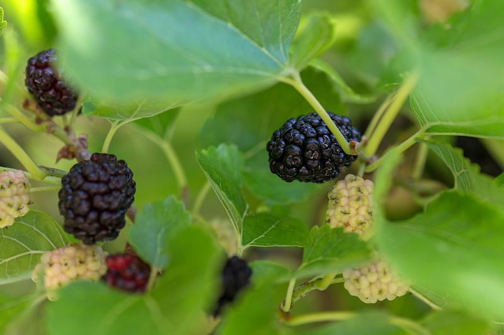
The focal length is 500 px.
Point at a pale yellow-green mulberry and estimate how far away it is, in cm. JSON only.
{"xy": [351, 204], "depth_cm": 12.0}
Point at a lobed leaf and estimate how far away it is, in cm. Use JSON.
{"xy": [226, 179], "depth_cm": 12.7}
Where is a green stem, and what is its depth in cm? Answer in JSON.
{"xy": [390, 114], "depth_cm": 13.1}
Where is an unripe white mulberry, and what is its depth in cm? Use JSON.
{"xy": [70, 265], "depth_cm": 11.4}
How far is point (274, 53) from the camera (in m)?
0.117
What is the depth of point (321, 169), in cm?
12.4
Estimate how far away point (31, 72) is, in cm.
12.6
